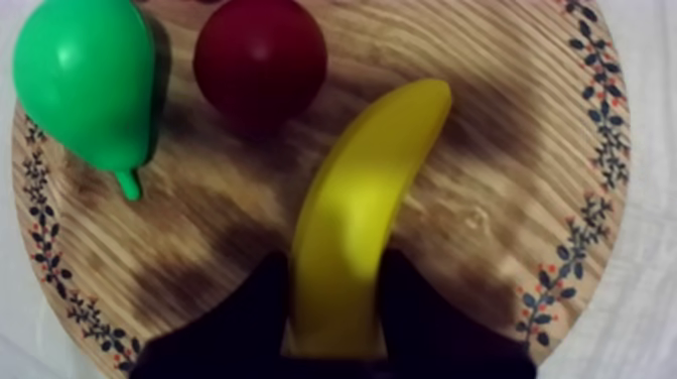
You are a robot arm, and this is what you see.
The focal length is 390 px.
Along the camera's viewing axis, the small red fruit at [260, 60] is 11.7 cm out.
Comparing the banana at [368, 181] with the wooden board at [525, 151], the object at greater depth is the wooden board.
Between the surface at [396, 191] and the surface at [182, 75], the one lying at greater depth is the surface at [182, 75].
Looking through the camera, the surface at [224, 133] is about 15.7 cm away.
